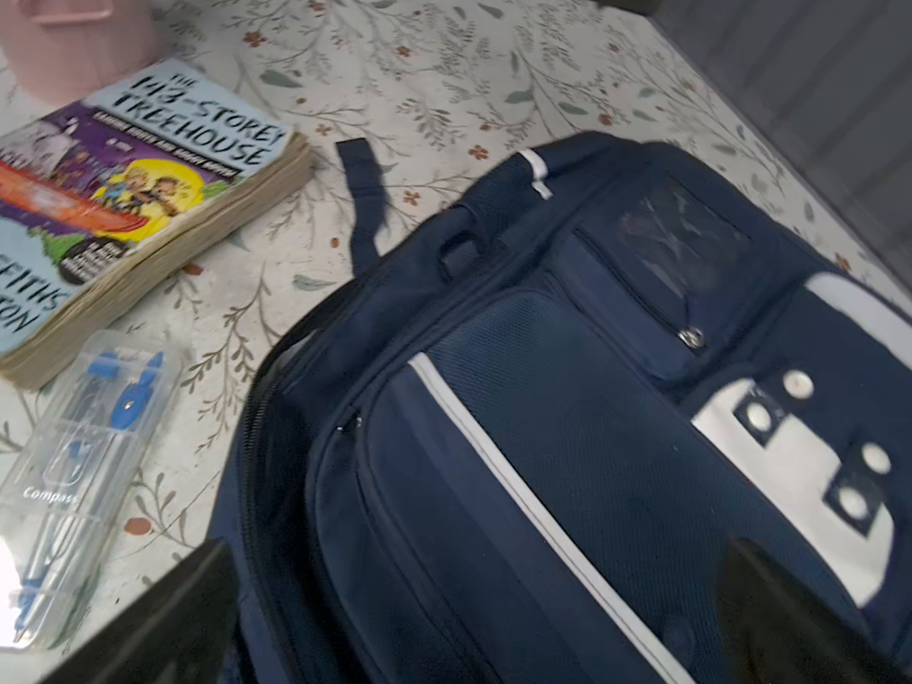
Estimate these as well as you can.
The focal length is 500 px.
Query: If the gripper moved left, as seen from its wrist camera, would that carry it toward the book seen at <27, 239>?
Result: yes
Query: Suppose the image were accidentally flipped left-to-right. On which side of centre would the bag seen at <600, 387> then be, right or left?
Result: left
Query: Scanning the photo from its right edge to its left, does the centre come before or after the book?
Result: before
